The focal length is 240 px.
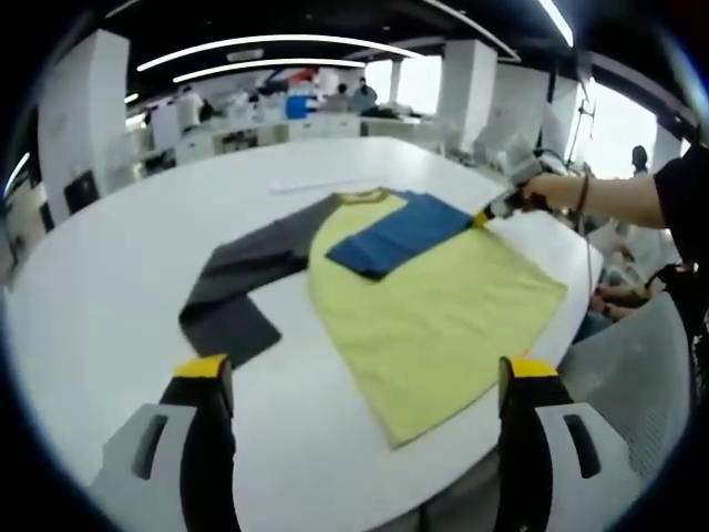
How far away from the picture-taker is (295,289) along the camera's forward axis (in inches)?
10.77

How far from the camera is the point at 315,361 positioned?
20.3 centimetres

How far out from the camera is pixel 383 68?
4667mm

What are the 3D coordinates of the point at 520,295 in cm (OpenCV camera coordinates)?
(23.0, 5.2, 28.6)

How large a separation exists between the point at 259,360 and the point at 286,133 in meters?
2.44

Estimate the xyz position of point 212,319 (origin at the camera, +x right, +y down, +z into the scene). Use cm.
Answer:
(-17.2, 6.8, 22.3)

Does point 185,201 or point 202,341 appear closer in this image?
point 202,341

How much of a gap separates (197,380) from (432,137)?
2.90 meters

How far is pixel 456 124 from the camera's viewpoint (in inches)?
141.89

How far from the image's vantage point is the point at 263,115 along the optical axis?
1896mm

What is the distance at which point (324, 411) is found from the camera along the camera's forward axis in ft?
0.54

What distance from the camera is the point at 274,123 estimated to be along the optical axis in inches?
74.94

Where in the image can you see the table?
(100, 299)

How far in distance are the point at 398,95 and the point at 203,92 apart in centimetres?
513.7

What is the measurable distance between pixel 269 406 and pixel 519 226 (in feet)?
1.89

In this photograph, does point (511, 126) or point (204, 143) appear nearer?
point (204, 143)

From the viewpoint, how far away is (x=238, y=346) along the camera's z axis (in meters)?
0.20

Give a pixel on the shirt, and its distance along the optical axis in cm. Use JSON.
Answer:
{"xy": [438, 321], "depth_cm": 24.9}

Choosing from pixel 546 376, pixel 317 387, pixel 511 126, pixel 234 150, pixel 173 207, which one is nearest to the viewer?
pixel 546 376
